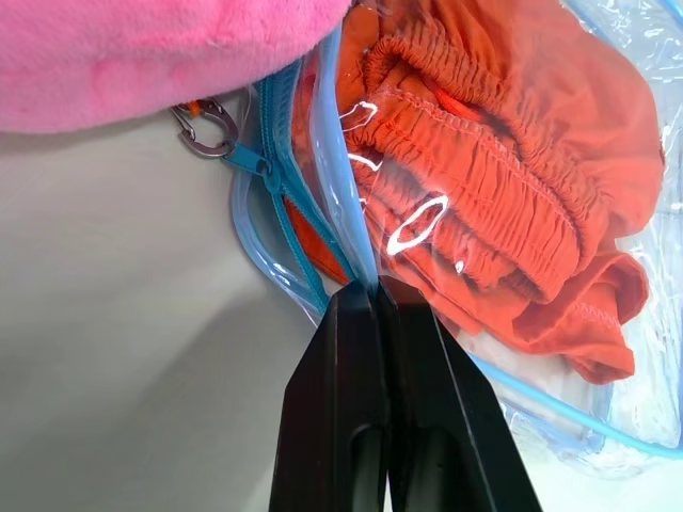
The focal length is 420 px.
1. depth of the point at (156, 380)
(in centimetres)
About 9.8 centimetres.
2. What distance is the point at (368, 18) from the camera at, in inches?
About 4.4 inches.
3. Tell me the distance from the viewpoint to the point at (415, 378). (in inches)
About 2.5 inches.
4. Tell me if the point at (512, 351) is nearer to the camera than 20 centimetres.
Yes.
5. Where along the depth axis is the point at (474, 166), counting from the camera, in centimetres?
About 11.2 centimetres.
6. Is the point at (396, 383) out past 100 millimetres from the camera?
No.
